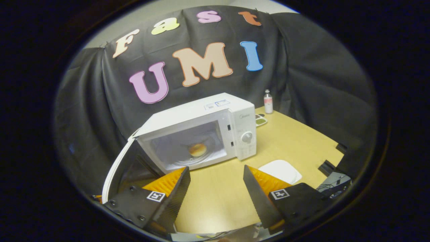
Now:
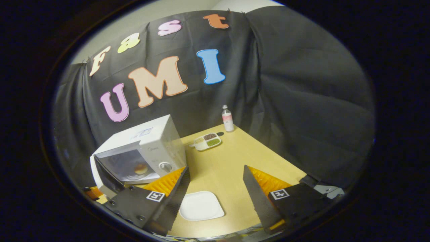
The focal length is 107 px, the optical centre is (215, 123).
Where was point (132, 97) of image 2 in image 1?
[174, 77]
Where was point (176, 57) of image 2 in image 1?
[222, 44]
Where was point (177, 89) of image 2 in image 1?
[223, 72]
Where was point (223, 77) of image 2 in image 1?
[261, 66]
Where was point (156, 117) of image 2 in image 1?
[199, 97]
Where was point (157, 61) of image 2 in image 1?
[203, 45]
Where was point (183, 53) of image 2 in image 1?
[228, 41]
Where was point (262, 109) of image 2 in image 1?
[289, 97]
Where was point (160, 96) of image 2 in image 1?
[206, 77]
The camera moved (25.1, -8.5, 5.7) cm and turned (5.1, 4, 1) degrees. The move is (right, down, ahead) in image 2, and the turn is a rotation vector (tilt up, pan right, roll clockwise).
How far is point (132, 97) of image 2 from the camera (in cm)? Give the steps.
Match in image 1: (174, 77)
Lens distortion: too large to triangulate
Depth ≈ 54.7 cm
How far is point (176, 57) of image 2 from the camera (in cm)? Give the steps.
Match in image 1: (222, 44)
Lens distortion: too large to triangulate
Depth ≈ 53.2 cm
